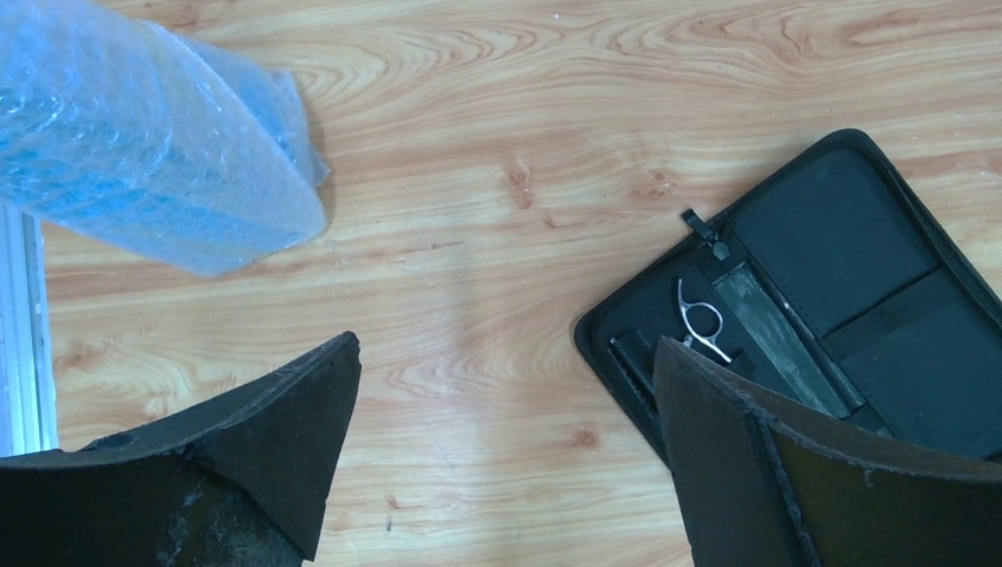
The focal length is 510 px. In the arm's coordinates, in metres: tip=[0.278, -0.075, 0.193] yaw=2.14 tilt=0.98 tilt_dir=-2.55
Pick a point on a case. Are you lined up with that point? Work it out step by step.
Case: at (853, 300)
Spot straight below the gripper: (516, 339)
Error right in the image: about 0.208 m
Error up in the image: about 0.025 m
Image right, in the arm's axes = (cos(yaw), sin(yaw)) = (cos(2.14), sin(2.14)) = (-0.539, 0.842)
Image up, in the arm's axes = (-sin(yaw), cos(yaw)) = (-0.842, -0.539)
Move = error right * image right + error up * image up = 0.208 * (-0.539, 0.842) + 0.025 * (-0.842, -0.539) = (-0.133, 0.162) m
New position = tip + move = (0.278, -0.075) + (-0.133, 0.162) = (0.145, 0.087) m
Distance to move = sqrt((-0.133)^2 + 0.162^2) = 0.210 m
Lined up (within 0.02 m)? 0.210 >= 0.02, so no
